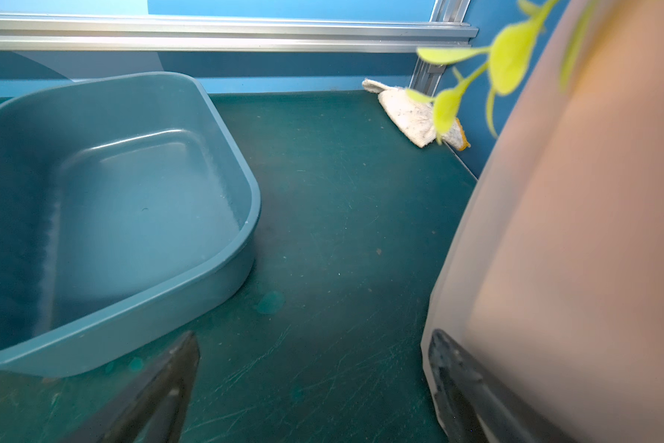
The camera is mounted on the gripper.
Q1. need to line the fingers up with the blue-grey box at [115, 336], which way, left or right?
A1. Left

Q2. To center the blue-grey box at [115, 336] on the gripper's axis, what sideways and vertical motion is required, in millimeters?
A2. Left: 109 millimeters and down: 29 millimeters

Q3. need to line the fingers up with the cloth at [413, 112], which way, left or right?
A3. Right

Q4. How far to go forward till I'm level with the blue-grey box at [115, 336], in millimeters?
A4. 29 millimeters

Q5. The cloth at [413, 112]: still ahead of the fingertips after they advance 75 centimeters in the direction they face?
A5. No

